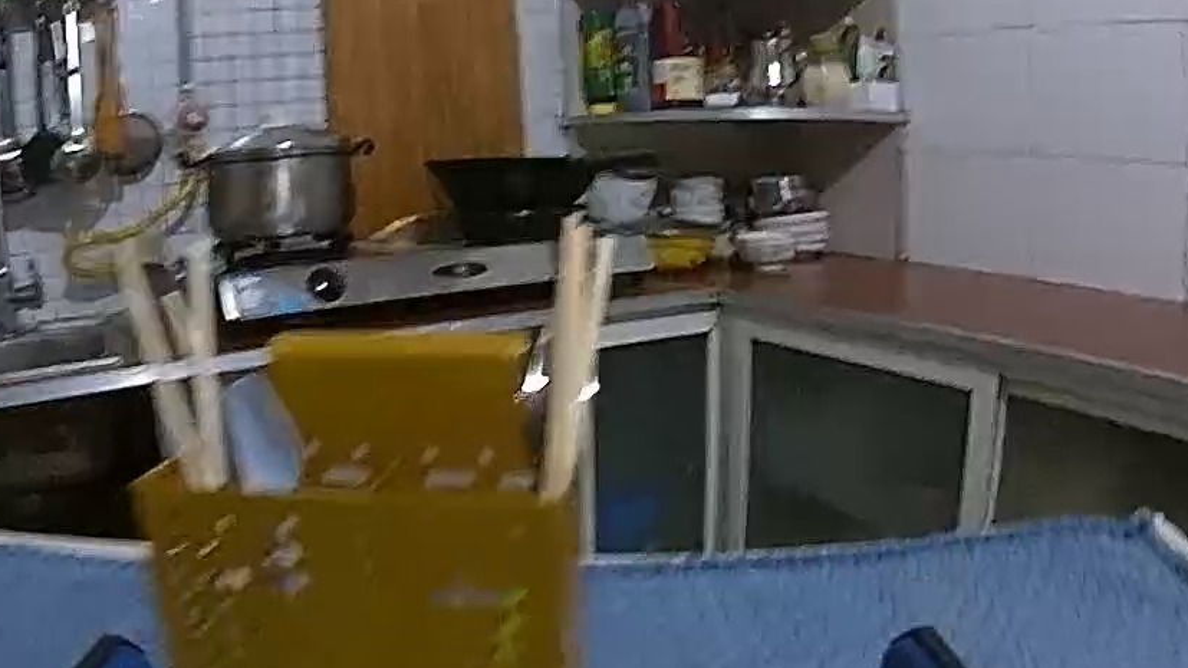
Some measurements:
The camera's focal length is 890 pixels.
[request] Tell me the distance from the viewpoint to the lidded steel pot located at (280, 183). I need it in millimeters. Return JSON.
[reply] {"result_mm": 1280}
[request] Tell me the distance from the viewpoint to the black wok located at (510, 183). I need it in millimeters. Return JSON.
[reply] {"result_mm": 1472}
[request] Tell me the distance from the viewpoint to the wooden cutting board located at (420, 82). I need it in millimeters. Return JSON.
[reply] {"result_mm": 1727}
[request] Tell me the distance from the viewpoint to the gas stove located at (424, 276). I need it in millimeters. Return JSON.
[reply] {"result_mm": 1293}
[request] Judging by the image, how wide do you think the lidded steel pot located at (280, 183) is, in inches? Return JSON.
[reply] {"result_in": 8.9}
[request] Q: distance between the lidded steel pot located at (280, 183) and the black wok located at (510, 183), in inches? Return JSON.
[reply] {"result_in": 15.6}
